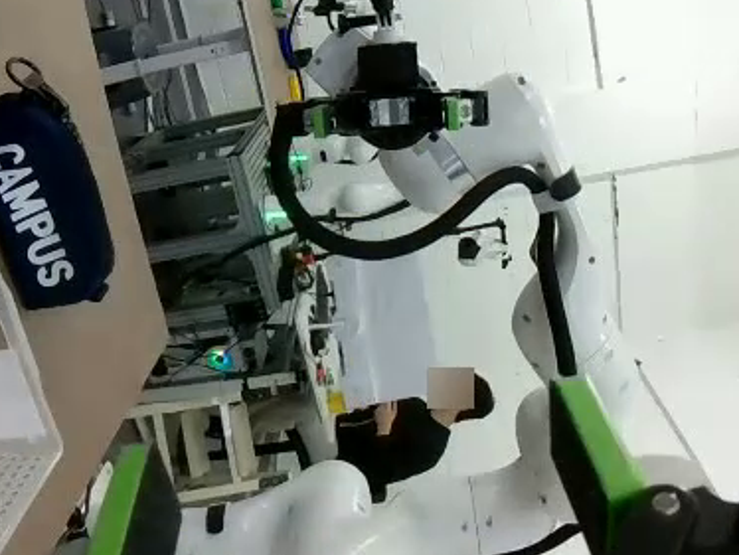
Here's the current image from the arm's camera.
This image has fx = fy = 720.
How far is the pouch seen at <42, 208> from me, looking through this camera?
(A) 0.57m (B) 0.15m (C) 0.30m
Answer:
A
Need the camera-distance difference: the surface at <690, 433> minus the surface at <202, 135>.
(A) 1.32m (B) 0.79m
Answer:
B
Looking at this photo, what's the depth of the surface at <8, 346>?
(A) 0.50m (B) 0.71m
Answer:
A
